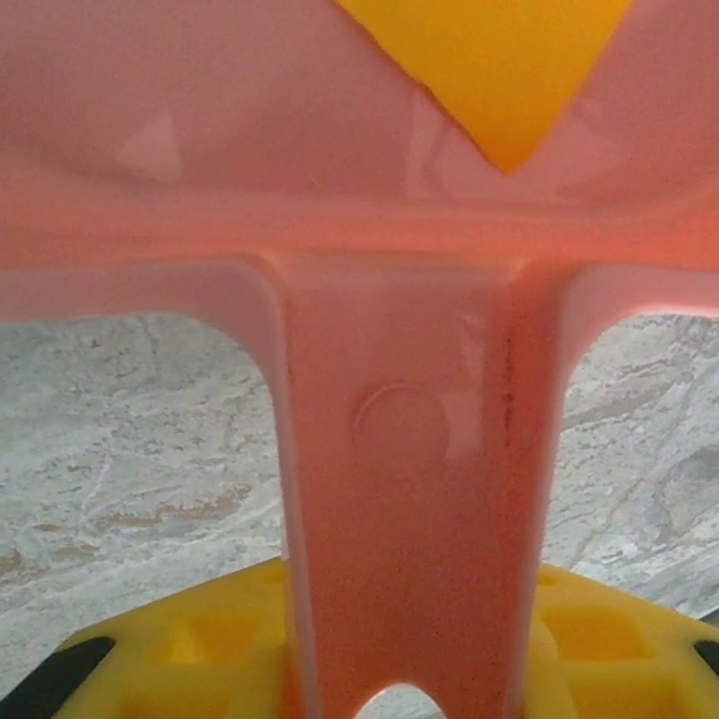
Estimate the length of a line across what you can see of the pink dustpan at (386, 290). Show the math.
Real size ~ 7.8 cm
Edges: (386, 56), (386, 685)
Size in pixels = 685 - 56 = 629 px
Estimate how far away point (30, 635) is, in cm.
14.9
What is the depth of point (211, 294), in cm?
4.9
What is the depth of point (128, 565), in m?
0.142
